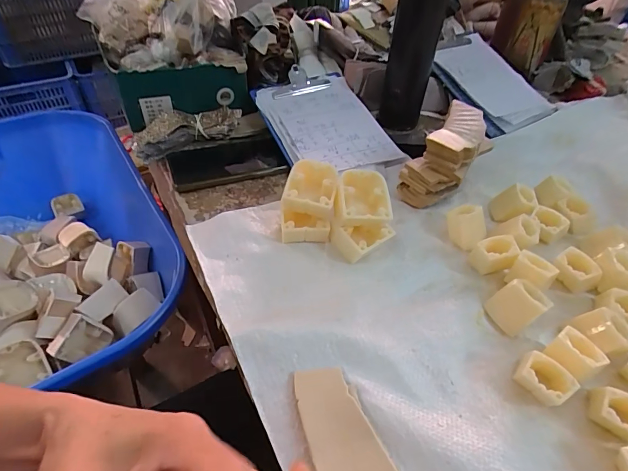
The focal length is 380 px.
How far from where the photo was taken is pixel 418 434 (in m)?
0.272

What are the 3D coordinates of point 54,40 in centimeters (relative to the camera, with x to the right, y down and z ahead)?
(-104.3, -78.3, 153.2)

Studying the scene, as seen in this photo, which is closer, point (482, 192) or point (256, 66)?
point (482, 192)

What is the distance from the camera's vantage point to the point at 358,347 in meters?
0.316

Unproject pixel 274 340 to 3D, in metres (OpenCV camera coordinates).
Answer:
(-0.032, 0.086, 0.313)

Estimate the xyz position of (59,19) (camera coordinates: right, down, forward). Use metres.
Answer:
(-0.981, -0.833, 1.468)

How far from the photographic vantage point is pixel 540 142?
575mm

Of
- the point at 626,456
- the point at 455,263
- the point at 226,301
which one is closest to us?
the point at 626,456

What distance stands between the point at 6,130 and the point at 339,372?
77.4 cm

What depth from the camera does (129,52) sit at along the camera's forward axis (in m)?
0.535

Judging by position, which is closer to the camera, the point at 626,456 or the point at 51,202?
the point at 626,456

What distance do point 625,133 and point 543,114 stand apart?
0.402 ft

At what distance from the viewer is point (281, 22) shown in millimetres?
584

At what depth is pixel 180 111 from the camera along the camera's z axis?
52.4 centimetres

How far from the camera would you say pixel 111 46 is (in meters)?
0.545

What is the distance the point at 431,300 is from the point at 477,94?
42.6cm

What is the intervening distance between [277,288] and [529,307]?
0.228 meters

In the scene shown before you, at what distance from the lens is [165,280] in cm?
57.4

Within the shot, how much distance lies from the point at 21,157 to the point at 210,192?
20.28 inches

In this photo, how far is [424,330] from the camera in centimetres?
33.5

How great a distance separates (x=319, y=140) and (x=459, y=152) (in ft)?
0.594

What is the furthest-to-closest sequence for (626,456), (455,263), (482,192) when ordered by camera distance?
(482,192), (455,263), (626,456)

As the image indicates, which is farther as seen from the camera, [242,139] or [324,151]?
[242,139]
